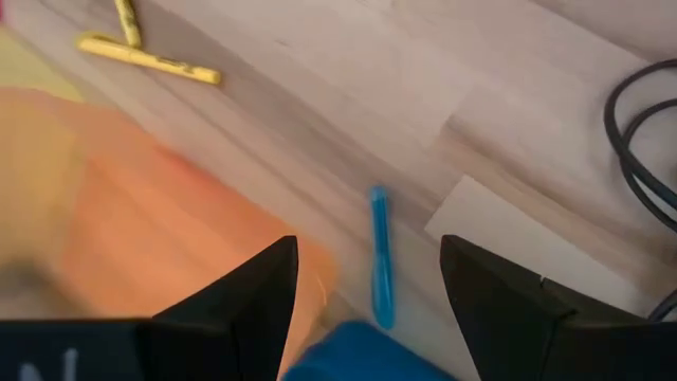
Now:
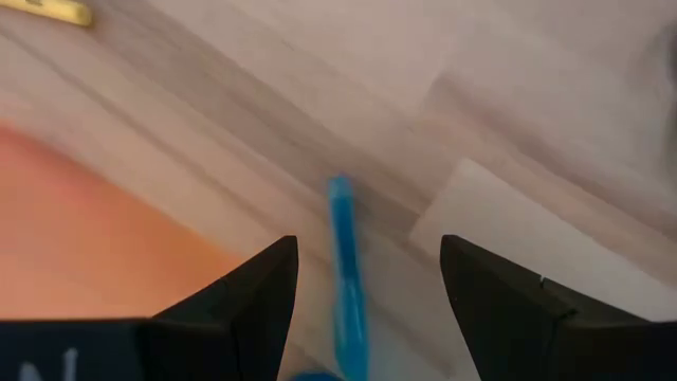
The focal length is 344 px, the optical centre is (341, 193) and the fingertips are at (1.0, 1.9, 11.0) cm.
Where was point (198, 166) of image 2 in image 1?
[284, 176]
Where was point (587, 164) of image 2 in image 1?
[553, 181]
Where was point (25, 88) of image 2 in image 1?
[175, 122]
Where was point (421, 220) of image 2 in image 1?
[434, 216]
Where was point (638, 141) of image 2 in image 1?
[590, 165]
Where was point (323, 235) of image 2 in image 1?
[365, 224]
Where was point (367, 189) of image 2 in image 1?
[398, 195]
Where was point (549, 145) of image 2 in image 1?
[526, 167]
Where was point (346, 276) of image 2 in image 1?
[380, 252]
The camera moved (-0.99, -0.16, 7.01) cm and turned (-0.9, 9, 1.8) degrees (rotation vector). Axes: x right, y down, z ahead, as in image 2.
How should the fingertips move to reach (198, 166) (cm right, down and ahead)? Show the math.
Same point in image 1: (284, 176)
Lens distortion: small
With the camera's turn undone = (284, 176) rotated by (0.9, -9, -1.8) degrees = (226, 173)
Disparity in x = 226 - 198 = 28 px
Pixels from centre = 226 - 341 = -115 px
Depth = (focal length * move right - pixels from centre * move ahead) / disparity = (344 * (-0.99) - (-115) * 7.01) / 28 = (-340.56 - (-806.15)) / 28 = 465.59 / 28 = 16.6 cm
Right of the camera = (x - centre x) * depth / focal length = (198 - 341) * 16.6 / 344 = -6.9 cm
Down from the camera = (y - centre y) * depth / focal length = (166 - 193) * 16.6 / 344 = -1.3 cm
From the fingertips = (right, down, depth) - fingertips = (-6.9, -1.3, 16.6) - (1.0, 1.9, 11.0) = (-7.9, -3.2, 5.6) cm
Between the fingers? no
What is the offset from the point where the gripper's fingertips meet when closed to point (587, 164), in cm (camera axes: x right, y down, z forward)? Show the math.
Same point in image 1: (553, 181)
Lens distortion: small
With the camera's turn undone = (553, 181) rotated by (0.9, -9, -1.8) degrees = (484, 171)
Disparity in x = 484 - 587 = -103 px
Pixels from centre = 484 - 341 = 143 px
Depth = (focal length * move right - pixels from centre * move ahead) / disparity = (344 * (-0.99) - 143 * 7.01) / (-103) = (-340.56 - 1002.43) / (-103) = -1342.99 / (-103) = 13.0 cm
Right of the camera = (x - centre x) * depth / focal length = (587 - 341) * 13.0 / 344 = 9.3 cm
Down from the camera = (y - centre y) * depth / focal length = (164 - 193) * 13.0 / 344 = -1.1 cm
From the fingertips = (right, down, depth) - fingertips = (9.3, -1.1, 13.0) - (1.0, 1.9, 11.0) = (8.3, -3.0, 2.0) cm
Between the fingers? no
